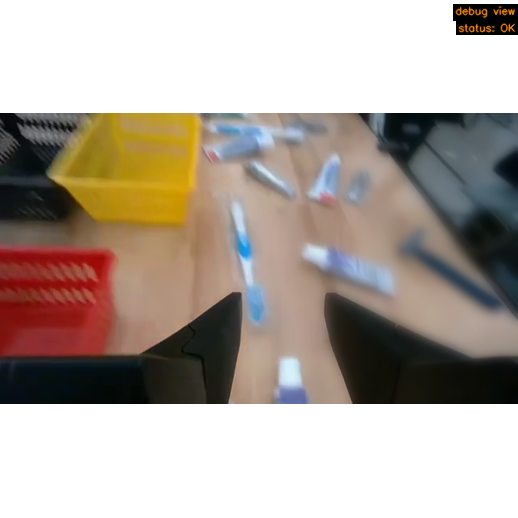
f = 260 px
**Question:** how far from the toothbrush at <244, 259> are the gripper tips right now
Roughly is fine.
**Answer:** 15cm

